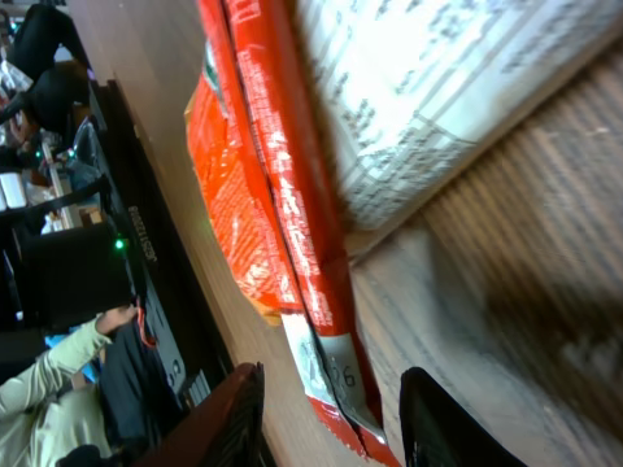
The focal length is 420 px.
**Give me the range from the camera to the point at 81,256.**
I'd say 0.285 m.

**Compare the point at 68,398 with the point at 497,358: which one is closer to the camera?**
The nearer one is the point at 497,358.

**Tell me the distance from the camera to the point at 81,388.**
Roughly 1.565 m from the viewpoint.

**Give the depth of the point at 522,302 relative to the camera.**
It's roughly 0.088 m from the lens.

**I want to know how far the point at 390,170 is from the camera.**
Depth: 0.075 m.

**Say the depth of the point at 561,109.**
Its depth is about 0.072 m.

**Distance from the point at 497,358 to the point at 81,388?**
Around 1.793 m, point to point.

